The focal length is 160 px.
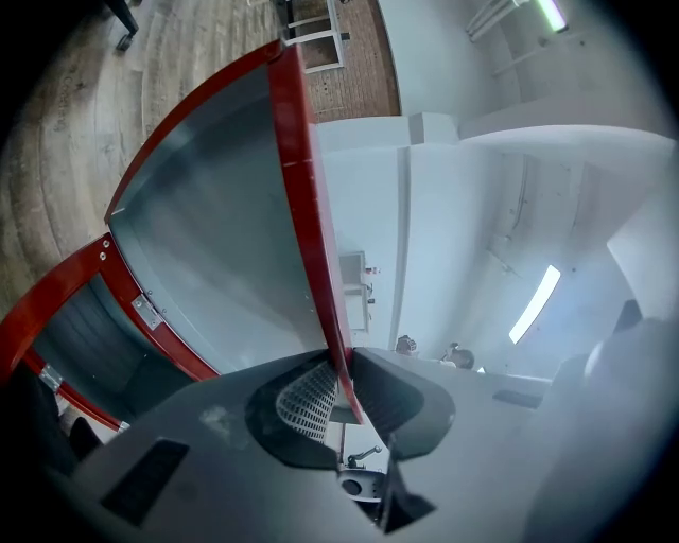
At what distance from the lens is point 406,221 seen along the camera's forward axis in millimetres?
2351

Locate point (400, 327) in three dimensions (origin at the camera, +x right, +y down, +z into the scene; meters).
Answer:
(1.336, 1.307, 3.480)

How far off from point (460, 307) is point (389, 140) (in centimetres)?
346.3

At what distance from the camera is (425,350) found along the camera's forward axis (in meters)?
3.92

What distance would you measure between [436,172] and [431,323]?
3.11 meters

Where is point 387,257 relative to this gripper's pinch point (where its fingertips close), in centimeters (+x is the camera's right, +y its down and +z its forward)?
(78.2, -28.9, 263.4)

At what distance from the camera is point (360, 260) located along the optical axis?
2.58 m

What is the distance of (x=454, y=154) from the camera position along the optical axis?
1.69 meters

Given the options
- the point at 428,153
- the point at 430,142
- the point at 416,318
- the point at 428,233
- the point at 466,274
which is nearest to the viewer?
the point at 430,142

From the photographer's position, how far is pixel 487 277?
2458 mm

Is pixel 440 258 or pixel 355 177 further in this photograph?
pixel 440 258

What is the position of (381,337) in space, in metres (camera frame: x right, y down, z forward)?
(0.981, 1.700, 3.830)

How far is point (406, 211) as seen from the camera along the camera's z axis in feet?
7.50

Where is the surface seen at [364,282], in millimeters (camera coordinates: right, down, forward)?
(273, 150, 1980)

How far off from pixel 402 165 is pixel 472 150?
3.612ft

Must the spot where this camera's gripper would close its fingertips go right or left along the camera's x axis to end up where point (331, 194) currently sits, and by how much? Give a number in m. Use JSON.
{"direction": "left", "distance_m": 0.174}

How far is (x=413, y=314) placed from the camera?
10.649 feet

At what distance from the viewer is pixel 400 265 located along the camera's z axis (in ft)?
9.16

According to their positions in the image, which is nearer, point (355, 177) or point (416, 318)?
point (355, 177)

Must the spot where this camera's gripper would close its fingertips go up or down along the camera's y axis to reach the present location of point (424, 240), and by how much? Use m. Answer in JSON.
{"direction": "up", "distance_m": 0.548}

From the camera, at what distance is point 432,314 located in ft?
10.51

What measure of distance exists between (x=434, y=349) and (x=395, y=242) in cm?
341.8

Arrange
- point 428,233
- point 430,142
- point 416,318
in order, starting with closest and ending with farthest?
point 430,142 → point 428,233 → point 416,318

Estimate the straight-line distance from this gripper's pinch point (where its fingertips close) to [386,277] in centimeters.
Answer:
295.9

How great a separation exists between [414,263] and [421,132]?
198.4 centimetres

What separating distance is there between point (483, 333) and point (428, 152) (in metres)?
3.54

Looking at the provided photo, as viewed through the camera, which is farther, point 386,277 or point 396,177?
point 386,277
